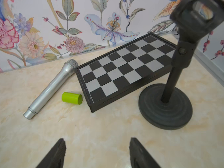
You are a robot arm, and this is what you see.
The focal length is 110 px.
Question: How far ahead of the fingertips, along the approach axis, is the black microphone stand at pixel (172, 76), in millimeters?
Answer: 125 mm

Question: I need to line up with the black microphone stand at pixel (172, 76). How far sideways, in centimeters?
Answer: 13.8 cm right

